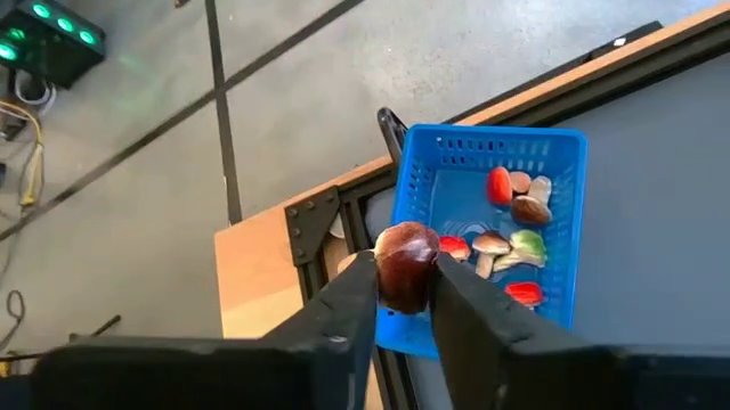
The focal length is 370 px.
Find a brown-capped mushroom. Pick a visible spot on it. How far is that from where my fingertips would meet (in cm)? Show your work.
Where the fingertips would meet: pixel (402, 273), depth ~ 11.0 cm
Brown-capped mushroom: pixel (491, 244), depth ~ 26.4 cm
Ahead = object depth - fingertip depth = 26.4 - 11.0 = 15.4 cm
Right of the fingertips ~ 7.7 cm
Down from the fingertips ~ 0.6 cm
Straight-line distance = sqrt(ahead**2 + right**2 + down**2) = sqrt(15.4**2 + 7.7**2 + 0.6**2) = 17.2 cm
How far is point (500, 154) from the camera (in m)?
0.262
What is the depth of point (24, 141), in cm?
292.2
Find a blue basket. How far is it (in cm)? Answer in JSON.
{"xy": [452, 153], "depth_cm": 27.6}
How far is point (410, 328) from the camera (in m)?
0.256
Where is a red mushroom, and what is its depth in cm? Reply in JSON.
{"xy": [526, 292], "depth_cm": 24.6}
